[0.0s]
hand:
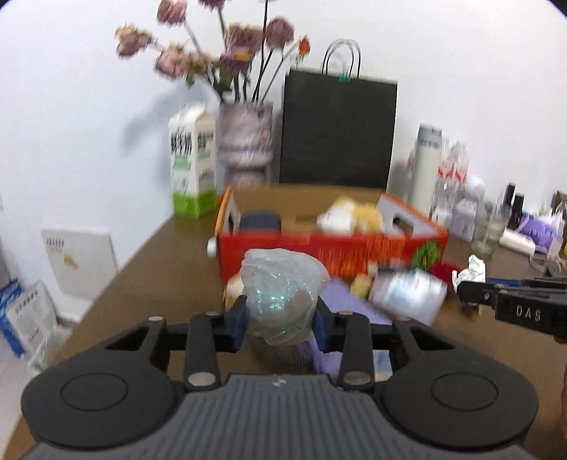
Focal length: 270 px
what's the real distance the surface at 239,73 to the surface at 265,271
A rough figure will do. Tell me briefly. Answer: The distance is about 47 centimetres.
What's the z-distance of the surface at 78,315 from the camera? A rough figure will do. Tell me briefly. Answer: Close to 98 centimetres.
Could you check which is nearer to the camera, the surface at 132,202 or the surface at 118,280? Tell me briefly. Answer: That would be the surface at 118,280.
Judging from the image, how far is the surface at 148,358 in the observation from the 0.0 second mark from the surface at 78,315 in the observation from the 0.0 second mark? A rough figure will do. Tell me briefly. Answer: Estimated: 137 centimetres.
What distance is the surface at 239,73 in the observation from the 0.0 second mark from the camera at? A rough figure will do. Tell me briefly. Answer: About 45 centimetres.
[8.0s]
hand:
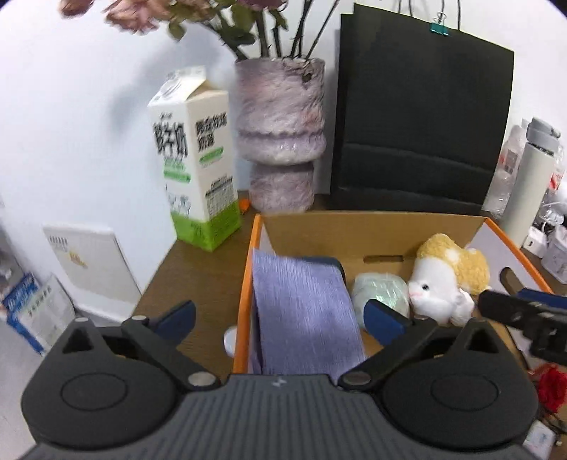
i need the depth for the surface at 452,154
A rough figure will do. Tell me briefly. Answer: Roughly 31 centimetres from the viewpoint.
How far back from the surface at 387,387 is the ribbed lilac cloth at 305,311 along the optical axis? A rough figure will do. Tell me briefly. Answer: Something like 16 centimetres.
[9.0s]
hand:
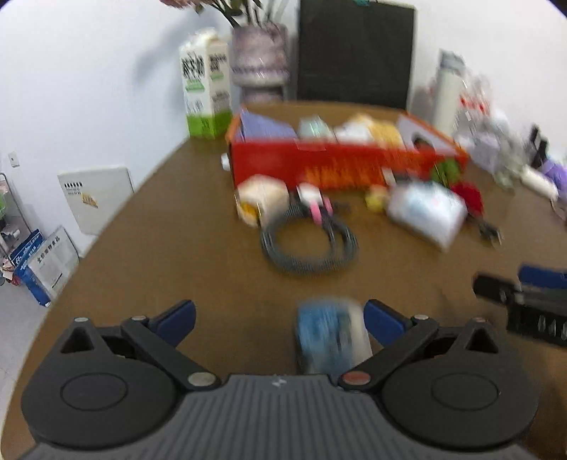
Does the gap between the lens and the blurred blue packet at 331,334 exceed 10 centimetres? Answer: Yep
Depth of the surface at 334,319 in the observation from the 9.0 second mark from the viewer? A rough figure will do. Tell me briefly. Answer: 17 centimetres from the camera.
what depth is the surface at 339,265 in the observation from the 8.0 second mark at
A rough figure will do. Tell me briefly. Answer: About 29 centimetres.
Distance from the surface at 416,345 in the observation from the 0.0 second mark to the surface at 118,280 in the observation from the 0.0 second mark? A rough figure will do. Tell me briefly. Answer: Roughly 36 centimetres.
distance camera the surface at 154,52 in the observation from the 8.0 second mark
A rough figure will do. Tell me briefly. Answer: Estimated at 36 centimetres.
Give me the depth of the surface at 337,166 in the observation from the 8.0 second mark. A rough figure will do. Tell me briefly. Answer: 36 centimetres.
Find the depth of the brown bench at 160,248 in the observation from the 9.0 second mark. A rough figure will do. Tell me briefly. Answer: The depth is 25 centimetres.
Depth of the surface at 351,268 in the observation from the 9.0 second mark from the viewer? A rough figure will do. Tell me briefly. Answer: It's 23 centimetres away.
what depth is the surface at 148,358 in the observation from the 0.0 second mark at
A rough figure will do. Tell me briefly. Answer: 7 centimetres from the camera.
